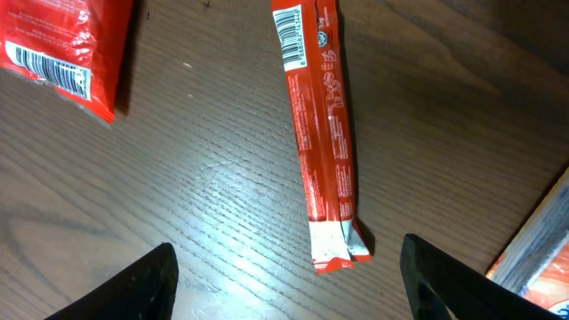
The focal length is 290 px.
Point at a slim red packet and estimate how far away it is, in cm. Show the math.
Pixel: (305, 17)
Opposite edges: (296, 137), (349, 128)
Size in the image = sqrt((349 - 296)^2 + (137 - 128)^2) = 54 px
Actual size ≈ 2.8 cm
Depth = focal length * actual size / size in the image = 290 * 2.8 / 54 = 15.0 cm
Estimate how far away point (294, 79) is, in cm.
14.9
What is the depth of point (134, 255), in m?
0.200
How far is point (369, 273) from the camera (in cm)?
17.0
